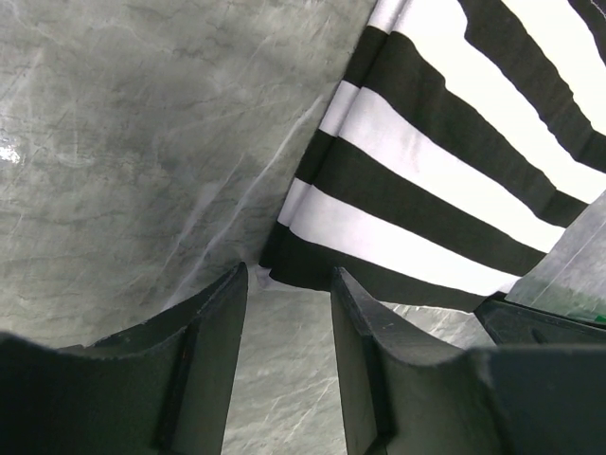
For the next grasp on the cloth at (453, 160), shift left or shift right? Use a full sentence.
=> Relative to the end effector, the cloth falls on the right.
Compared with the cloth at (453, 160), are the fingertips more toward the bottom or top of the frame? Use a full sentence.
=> The fingertips are nearer the bottom of the frame than the cloth at (453, 160).
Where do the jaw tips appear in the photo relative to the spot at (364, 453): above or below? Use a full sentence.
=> In the photo, the jaw tips are above the spot at (364, 453).
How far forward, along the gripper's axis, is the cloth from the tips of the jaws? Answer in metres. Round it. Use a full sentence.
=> Along where the gripper points, the separation between its tips and the cloth is 0.05 metres.
